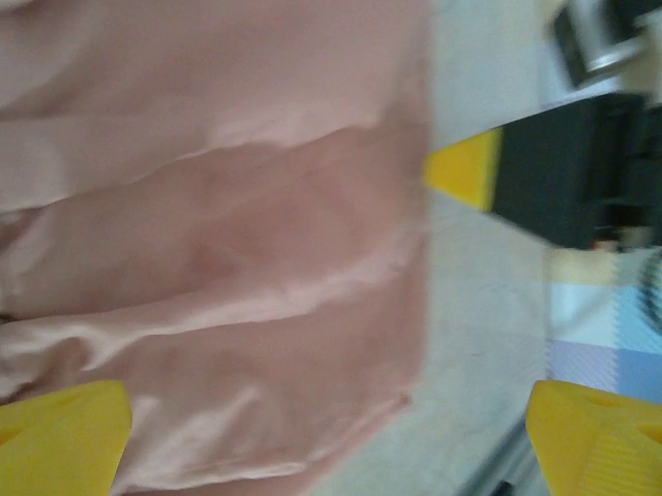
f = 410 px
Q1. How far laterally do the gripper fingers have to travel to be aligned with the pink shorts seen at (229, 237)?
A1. left by 4.4 centimeters

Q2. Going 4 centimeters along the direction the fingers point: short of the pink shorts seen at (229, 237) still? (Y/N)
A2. Y

